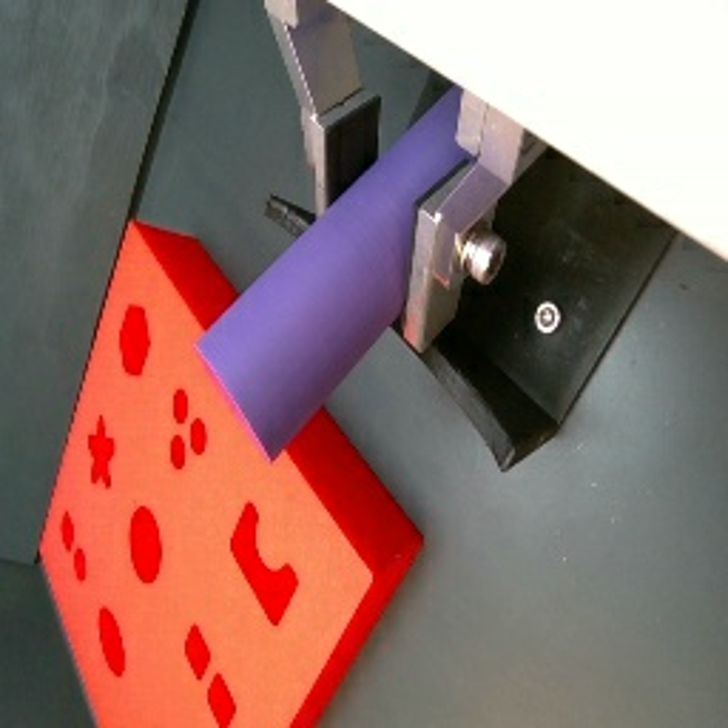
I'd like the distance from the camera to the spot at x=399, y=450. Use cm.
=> Approx. 23.0 cm.
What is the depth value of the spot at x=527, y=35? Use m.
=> Approx. 0.065 m.
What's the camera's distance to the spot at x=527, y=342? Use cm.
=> Approx. 18.8 cm.
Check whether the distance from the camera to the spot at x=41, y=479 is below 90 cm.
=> Yes.
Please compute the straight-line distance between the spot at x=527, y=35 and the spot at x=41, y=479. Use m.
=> Approx. 0.512 m.
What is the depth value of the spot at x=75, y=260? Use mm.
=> Approx. 368 mm.
